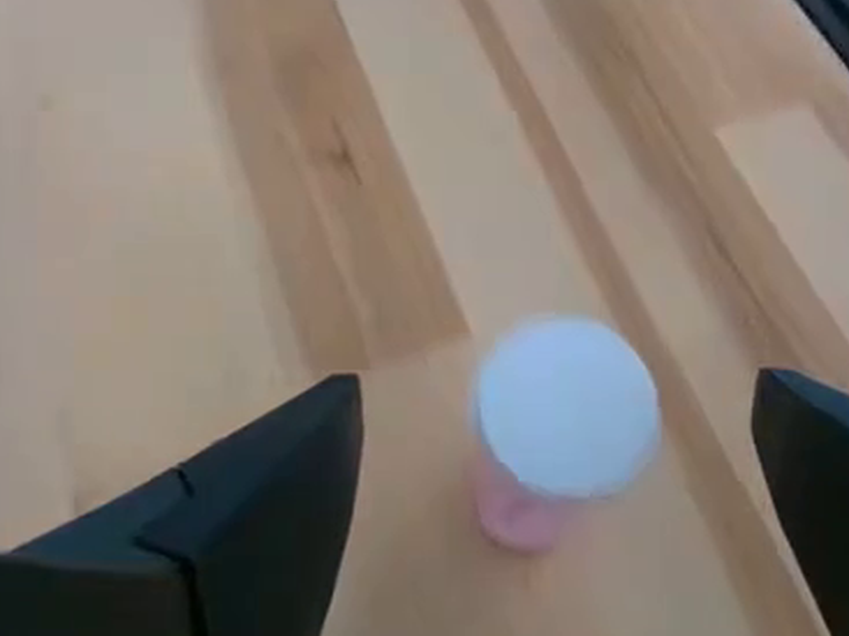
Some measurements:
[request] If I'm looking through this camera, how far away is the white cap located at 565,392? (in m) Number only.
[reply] 0.111
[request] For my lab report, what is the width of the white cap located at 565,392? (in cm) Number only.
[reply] 2.8
